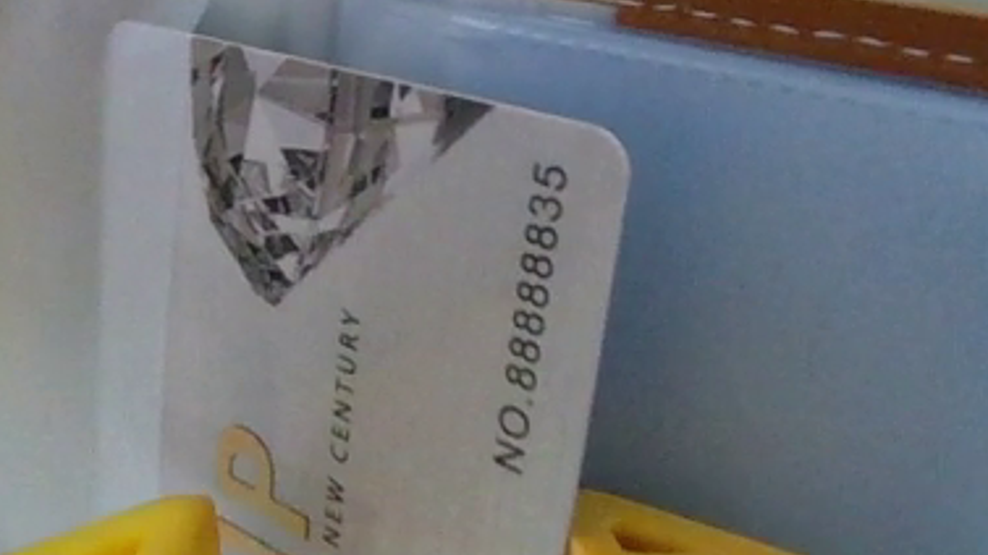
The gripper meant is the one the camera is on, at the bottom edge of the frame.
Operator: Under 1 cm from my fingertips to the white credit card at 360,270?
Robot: no
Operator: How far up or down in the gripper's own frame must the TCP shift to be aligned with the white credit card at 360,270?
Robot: up by 2.4 cm
